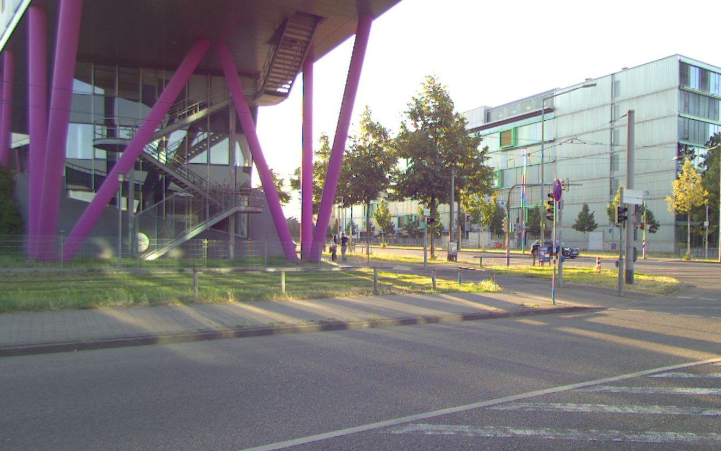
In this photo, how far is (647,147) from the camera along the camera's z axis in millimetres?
74048

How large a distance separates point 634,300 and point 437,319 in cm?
754

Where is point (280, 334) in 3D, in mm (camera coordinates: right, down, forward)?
(-1341, 1786, 9175)

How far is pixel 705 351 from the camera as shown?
734 centimetres

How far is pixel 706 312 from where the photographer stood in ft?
39.5

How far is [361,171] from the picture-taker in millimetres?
50835

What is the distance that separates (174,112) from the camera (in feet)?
105

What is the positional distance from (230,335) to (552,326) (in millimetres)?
5876

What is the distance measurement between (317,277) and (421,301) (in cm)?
782

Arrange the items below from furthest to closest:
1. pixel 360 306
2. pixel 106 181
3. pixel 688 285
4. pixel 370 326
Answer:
pixel 106 181 > pixel 688 285 > pixel 360 306 > pixel 370 326

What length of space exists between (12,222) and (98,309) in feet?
80.9

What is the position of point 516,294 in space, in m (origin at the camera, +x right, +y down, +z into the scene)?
(4.43, 1.88, 14.88)

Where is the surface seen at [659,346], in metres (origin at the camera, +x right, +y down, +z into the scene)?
(4.55, 1.77, 7.76)

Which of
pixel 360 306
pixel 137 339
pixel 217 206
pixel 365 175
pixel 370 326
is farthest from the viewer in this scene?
pixel 365 175

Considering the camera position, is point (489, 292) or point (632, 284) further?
point (632, 284)

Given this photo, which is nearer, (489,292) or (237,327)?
(237,327)

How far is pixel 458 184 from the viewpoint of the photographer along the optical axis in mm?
38541

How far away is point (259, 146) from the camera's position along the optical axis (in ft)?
105

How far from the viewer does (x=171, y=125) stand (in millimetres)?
30860

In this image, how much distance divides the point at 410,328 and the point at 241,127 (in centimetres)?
2451

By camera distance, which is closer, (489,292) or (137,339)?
(137,339)

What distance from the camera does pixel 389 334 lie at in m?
8.99

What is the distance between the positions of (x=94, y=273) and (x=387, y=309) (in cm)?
1377
